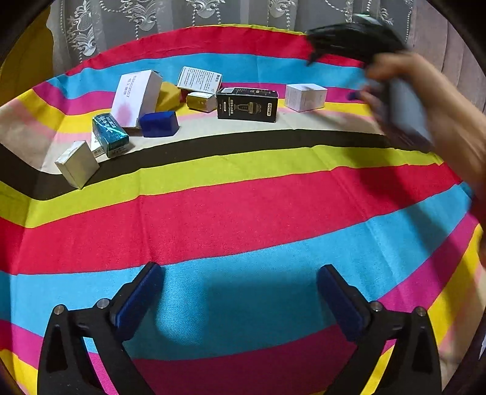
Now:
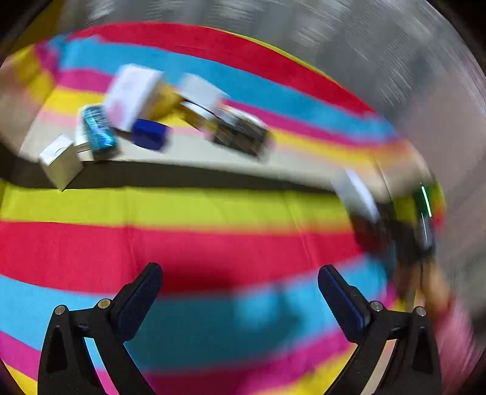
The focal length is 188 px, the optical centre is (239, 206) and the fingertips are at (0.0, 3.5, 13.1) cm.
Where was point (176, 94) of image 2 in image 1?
[178, 88]
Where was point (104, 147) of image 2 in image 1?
[115, 141]
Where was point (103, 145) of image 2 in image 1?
[114, 139]
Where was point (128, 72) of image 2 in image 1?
[126, 80]
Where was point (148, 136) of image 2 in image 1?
[158, 127]
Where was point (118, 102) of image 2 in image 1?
[123, 105]
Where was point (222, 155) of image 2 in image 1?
[232, 125]
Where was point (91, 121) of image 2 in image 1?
[100, 123]
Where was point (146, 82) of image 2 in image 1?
[145, 82]
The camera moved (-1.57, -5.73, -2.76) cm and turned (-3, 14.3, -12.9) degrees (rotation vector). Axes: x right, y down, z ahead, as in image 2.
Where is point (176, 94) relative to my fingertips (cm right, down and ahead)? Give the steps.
In image 1: (178, 88)
Lens distortion: too large to triangulate
Depth: about 23.9 cm
Right of the camera: about -9.7 cm
Down from the camera: about -17.3 cm
From the fingertips = (right, down, depth) - fingertips = (-9.7, -17.3, 23.9) - (0.0, 3.5, 13.1) = (-9.7, -20.8, 10.8) cm
Would the fingertips close on that exact spot? no
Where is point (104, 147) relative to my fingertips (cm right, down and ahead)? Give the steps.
In image 1: (115, 141)
Lens distortion: too large to triangulate
Depth: about 16.4 cm
Right of the camera: about -15.4 cm
Down from the camera: about -6.7 cm
From the fingertips = (right, down, depth) - fingertips = (-15.4, -6.7, 16.4) - (0.0, 3.5, 13.1) = (-15.4, -10.2, 3.3) cm
Would the fingertips close on that exact spot? no
